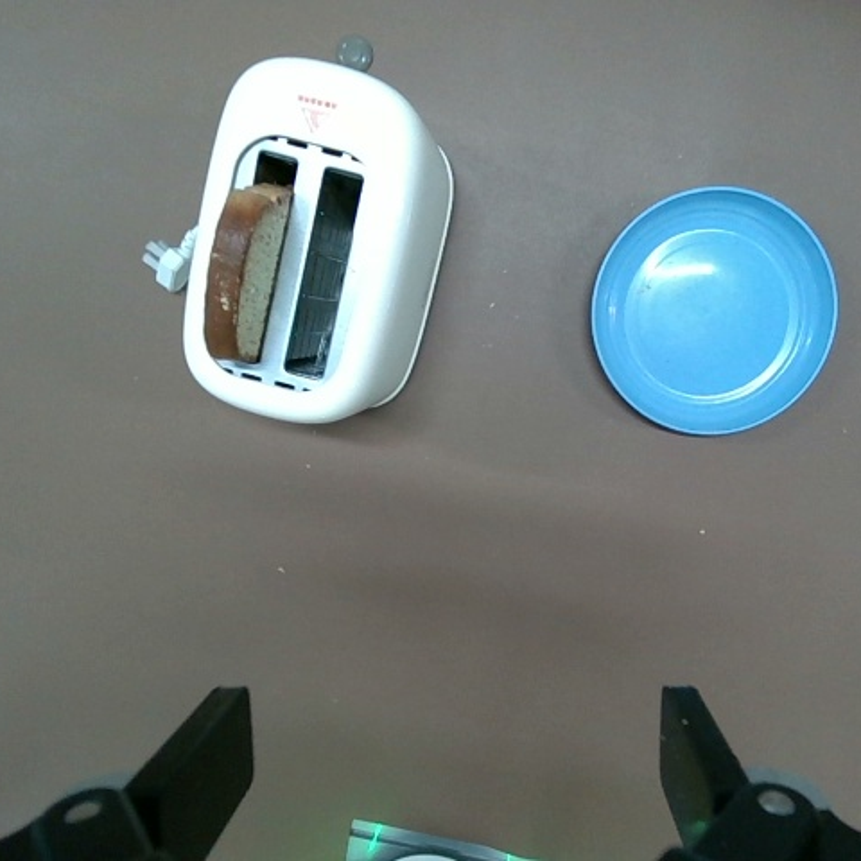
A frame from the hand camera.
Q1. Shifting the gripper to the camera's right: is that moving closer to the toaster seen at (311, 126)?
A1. no

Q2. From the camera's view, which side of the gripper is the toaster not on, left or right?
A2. right

